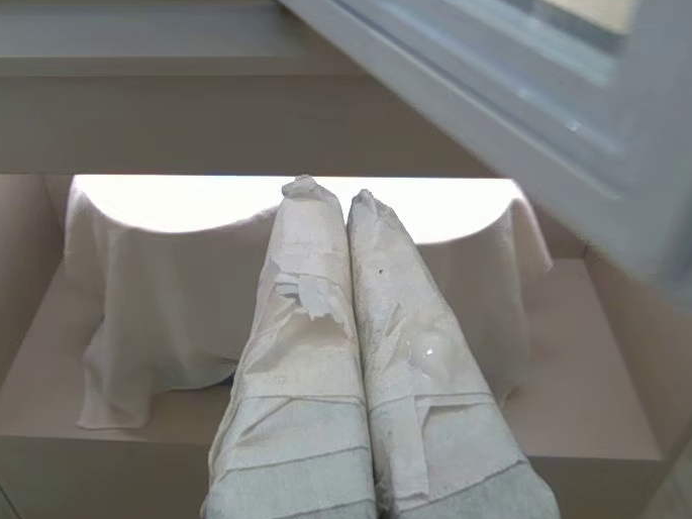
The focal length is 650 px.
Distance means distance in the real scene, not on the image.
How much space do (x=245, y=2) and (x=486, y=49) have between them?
27.2cm

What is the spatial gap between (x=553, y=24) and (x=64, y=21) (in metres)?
0.365

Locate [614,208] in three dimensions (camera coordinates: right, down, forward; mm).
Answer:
(95, -18, 241)

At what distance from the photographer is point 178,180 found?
28.53 inches

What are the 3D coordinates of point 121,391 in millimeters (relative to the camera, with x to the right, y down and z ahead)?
(-274, 161, 778)

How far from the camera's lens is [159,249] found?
27.55 inches

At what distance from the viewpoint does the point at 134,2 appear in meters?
0.497

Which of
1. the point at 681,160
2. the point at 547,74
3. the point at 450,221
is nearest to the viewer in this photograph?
the point at 681,160

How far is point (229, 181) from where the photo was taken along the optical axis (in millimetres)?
722

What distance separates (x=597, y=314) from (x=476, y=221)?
0.355 metres

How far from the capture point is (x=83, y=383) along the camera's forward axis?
2.716 feet

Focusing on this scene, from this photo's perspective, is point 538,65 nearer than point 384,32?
Yes

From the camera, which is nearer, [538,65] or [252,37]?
[538,65]

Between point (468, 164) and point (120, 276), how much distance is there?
0.415 metres

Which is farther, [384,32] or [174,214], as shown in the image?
[174,214]

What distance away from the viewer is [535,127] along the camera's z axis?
0.268m

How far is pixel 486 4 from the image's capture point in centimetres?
30.1

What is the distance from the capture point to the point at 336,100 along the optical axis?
1.536ft

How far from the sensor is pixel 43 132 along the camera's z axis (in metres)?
0.483

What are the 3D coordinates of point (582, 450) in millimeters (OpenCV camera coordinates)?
(276, 225, 795)

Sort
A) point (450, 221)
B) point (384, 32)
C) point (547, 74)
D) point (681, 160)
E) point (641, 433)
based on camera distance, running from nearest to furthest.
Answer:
1. point (681, 160)
2. point (547, 74)
3. point (384, 32)
4. point (450, 221)
5. point (641, 433)

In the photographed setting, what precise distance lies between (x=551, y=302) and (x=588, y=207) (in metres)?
0.754

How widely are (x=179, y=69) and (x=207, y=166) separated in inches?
3.44
